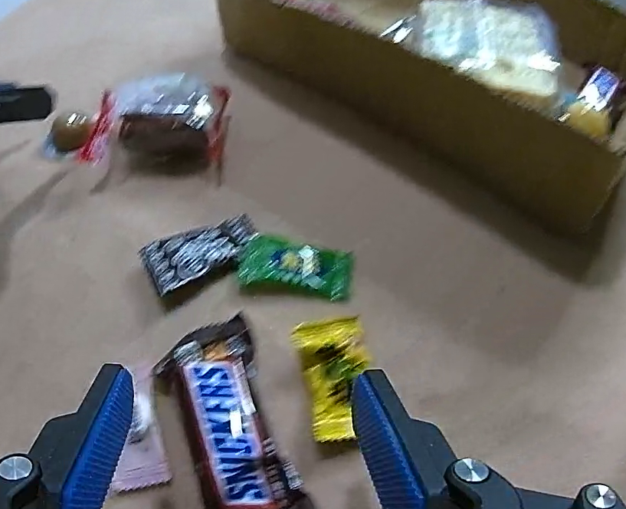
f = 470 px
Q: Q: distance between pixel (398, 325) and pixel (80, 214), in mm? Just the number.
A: 166
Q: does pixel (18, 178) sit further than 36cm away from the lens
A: No
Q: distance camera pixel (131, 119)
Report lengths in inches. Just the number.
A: 8.8
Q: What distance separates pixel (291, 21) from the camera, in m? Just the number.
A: 0.230
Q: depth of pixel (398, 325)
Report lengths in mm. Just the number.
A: 191
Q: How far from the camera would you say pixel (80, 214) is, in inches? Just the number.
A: 8.8
